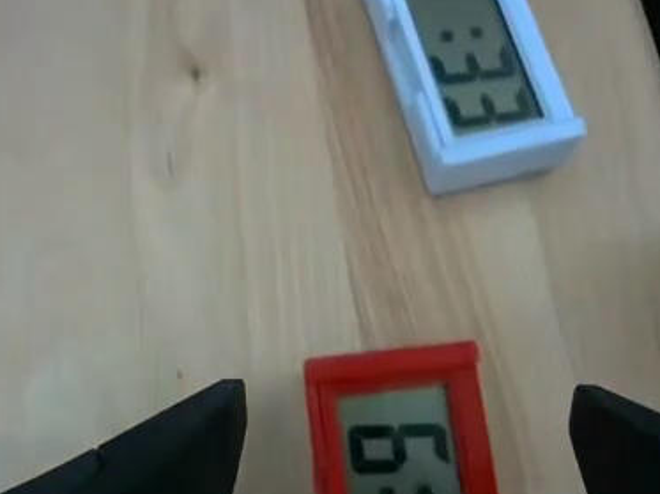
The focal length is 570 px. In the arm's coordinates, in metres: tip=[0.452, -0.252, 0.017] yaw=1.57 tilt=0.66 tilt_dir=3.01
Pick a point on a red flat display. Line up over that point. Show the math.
Red flat display: pixel (404, 487)
Spot straight below the gripper: (401, 409)
Gap right in the image ~ 0.000 m
Gap up in the image ~ -0.014 m
Image right, in the arm's axes = (cos(yaw), sin(yaw)) = (cos(1.57), sin(1.57)) = (0.001, 1.000)
Image up, in the arm's axes = (-sin(yaw), cos(yaw)) = (-1.000, 0.001)
Move = gap right * image right + gap up * image up = 0.000 * (0.001, 1.000) + (-0.014) * (-1.000, 0.001) = (0.014, 0.000) m
Goal = tip + move = (0.452, -0.252) + (0.014, 0.000) = (0.466, -0.252) m
Distance to move = sqrt(0.014**2 + 0.000**2) = 0.014 m
Lined up already (within 0.02 m)? 0.014 < 0.02, so yes
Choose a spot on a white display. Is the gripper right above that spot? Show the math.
White display: pixel (478, 71)
Spot straight below the gripper: (401, 409)
Gap right in the image ~ 0.019 m
Gap up in the image ~ 0.078 m
Image right, in the arm's axes = (cos(yaw), sin(yaw)) = (cos(1.57), sin(1.57)) = (0.001, 1.000)
Image up, in the arm's axes = (-sin(yaw), cos(yaw)) = (-1.000, 0.001)
Move = gap right * image right + gap up * image up = 0.019 * (0.001, 1.000) + 0.078 * (-1.000, 0.001) = (-0.078, 0.019) m
Goal = tip + move = (0.452, -0.252) + (-0.078, 0.019) = (0.374, -0.233) m
Distance to move = sqrt((-0.078)**2 + 0.019**2) = 0.080 m
Lined up (within 0.02 m)? 0.080 >= 0.02, so no
